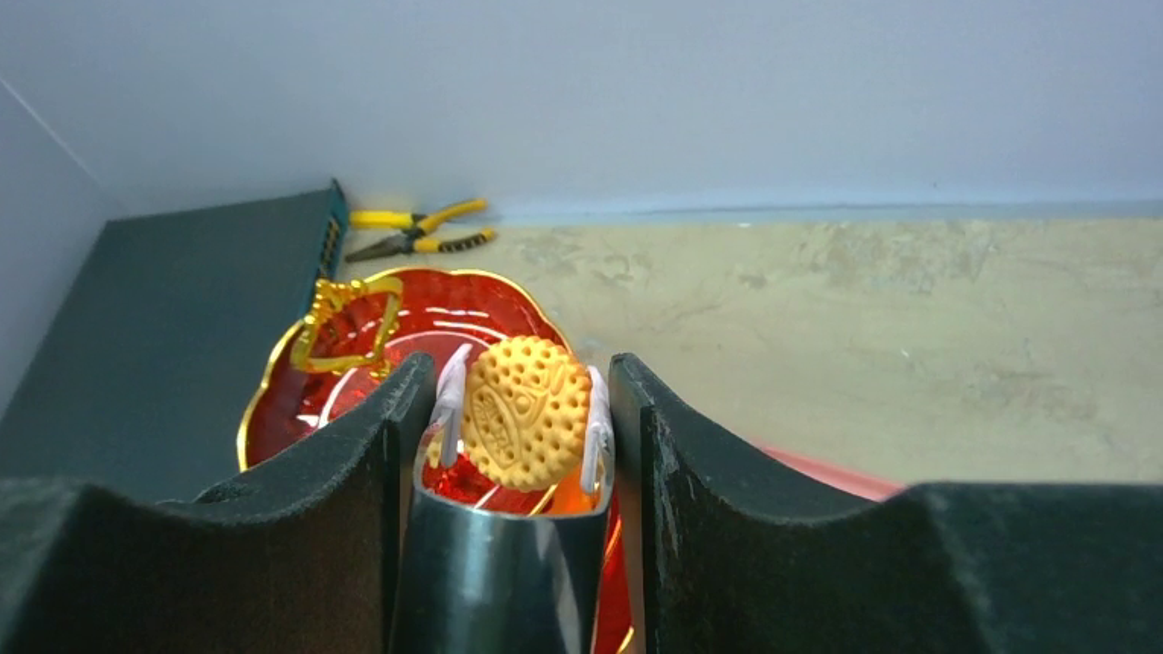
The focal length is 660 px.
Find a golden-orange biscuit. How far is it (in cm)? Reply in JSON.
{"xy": [525, 380], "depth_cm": 13.9}
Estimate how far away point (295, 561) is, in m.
0.062
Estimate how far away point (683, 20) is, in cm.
52.7
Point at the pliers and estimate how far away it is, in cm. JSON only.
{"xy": [417, 224], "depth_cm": 70.8}
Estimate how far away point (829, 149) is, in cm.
59.6
